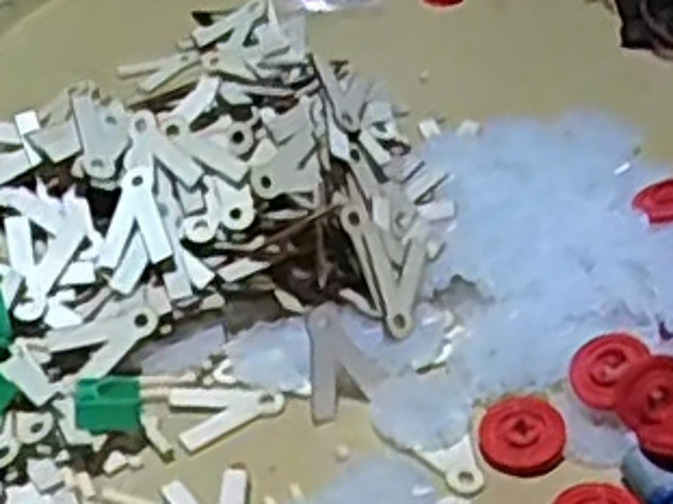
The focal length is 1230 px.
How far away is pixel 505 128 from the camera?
2.037ft

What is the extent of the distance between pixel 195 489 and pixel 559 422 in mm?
140

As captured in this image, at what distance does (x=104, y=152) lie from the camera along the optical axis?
20.60 inches

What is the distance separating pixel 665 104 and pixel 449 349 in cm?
23.3

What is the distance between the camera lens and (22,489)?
447 mm

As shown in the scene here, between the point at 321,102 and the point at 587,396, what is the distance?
0.565 ft

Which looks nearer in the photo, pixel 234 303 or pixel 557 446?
pixel 557 446

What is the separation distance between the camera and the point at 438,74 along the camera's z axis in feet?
2.278

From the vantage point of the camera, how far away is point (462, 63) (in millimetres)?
706

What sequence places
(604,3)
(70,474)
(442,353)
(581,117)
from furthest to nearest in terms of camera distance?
(604,3) → (581,117) → (442,353) → (70,474)

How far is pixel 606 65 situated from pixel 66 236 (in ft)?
1.094

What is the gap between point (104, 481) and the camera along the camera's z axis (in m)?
0.459

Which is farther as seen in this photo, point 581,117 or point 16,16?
point 16,16

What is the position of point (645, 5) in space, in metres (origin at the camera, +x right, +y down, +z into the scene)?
(0.171, -0.136, 0.689)

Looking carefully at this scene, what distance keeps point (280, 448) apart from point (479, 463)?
2.99 inches

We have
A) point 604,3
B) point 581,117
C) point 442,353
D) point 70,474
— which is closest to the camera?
point 70,474

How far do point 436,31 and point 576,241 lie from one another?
0.243 m

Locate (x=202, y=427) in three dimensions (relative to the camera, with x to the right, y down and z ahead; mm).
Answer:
(-53, 69, 481)

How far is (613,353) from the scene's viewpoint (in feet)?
1.555

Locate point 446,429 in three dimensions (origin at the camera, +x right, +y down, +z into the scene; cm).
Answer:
(4.3, 6.8, 47.4)

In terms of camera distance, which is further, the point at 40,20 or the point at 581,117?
the point at 40,20

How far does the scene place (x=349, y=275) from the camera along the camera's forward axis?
0.514m

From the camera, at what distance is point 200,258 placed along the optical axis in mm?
516
